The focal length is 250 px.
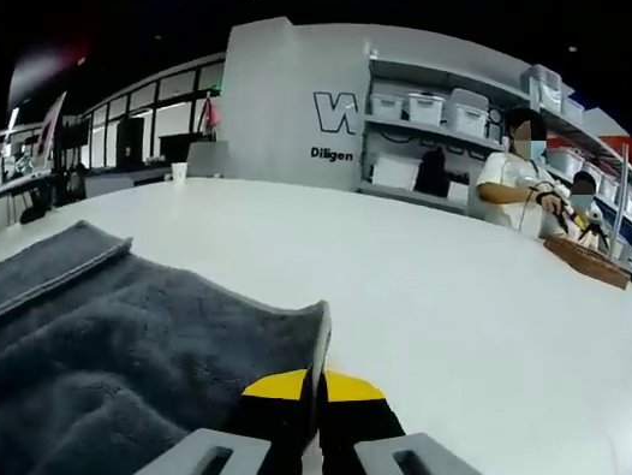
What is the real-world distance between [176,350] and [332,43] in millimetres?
3088

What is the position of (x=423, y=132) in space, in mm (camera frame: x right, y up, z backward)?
(1003, 983, -2080)

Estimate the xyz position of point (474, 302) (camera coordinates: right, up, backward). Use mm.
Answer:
(189, -73, -253)

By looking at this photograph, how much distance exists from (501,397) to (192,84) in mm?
4615

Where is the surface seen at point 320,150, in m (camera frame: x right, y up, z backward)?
(0.051, 0.930, -2.620)

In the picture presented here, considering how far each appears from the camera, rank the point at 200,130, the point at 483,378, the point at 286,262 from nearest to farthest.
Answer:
the point at 483,378 < the point at 286,262 < the point at 200,130

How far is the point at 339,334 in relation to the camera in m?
0.189

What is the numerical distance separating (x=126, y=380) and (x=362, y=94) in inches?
110.49

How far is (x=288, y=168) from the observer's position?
2749 millimetres

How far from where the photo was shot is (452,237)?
536mm

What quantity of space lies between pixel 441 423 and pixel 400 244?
347 mm

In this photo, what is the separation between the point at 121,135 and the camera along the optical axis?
6.926 feet

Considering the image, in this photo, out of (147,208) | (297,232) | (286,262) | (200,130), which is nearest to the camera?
(286,262)

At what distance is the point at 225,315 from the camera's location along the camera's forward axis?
17.9 cm

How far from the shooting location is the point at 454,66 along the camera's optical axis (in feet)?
6.404

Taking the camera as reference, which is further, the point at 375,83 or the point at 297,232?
the point at 375,83

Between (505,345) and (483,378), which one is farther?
(505,345)

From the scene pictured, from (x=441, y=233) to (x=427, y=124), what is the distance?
1567mm

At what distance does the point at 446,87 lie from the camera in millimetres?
1917

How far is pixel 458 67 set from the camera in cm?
194.4

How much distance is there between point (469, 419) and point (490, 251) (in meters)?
0.472

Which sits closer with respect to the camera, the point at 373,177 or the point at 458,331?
the point at 458,331

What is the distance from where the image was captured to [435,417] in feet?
0.367
